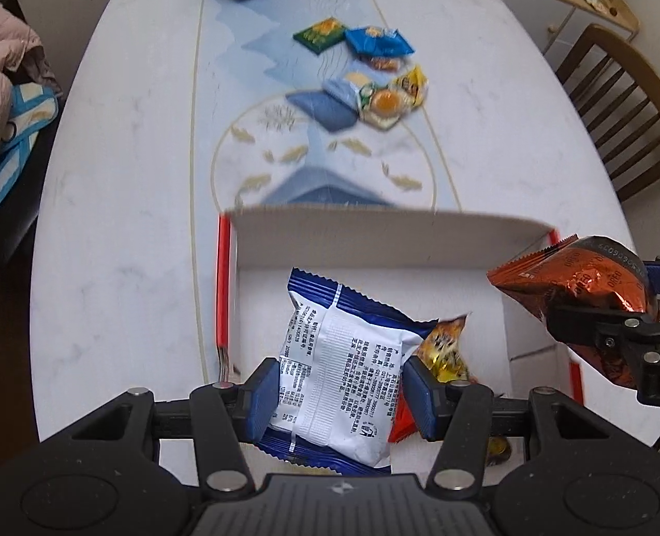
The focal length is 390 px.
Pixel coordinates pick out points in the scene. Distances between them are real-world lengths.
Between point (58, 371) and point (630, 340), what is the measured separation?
1.422ft

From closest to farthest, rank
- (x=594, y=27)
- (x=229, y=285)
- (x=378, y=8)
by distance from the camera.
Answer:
(x=229, y=285) < (x=378, y=8) < (x=594, y=27)

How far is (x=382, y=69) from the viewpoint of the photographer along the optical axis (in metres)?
0.484

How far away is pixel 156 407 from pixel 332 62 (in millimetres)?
504

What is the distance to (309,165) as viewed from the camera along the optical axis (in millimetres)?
415

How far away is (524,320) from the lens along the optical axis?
0.345 m

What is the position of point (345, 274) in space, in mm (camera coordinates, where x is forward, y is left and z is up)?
(373, -15, -6)

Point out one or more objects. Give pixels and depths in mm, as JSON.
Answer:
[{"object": "orange-yellow packet", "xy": [443, 348], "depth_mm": 290}, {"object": "wooden chair", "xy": [625, 104], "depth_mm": 799}]

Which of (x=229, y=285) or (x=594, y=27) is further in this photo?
(x=594, y=27)

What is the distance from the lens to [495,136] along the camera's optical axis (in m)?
0.474

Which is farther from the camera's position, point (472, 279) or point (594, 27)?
point (594, 27)

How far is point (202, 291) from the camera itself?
352 mm

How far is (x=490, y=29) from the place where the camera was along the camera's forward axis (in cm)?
57.8

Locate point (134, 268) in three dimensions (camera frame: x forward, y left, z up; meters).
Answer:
(0.349, 0.193, 0.000)

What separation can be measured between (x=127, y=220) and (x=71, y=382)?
6.89 inches

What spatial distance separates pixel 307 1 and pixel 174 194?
41.0 cm

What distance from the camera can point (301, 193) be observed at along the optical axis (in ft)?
1.317

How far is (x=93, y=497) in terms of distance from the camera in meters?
0.048
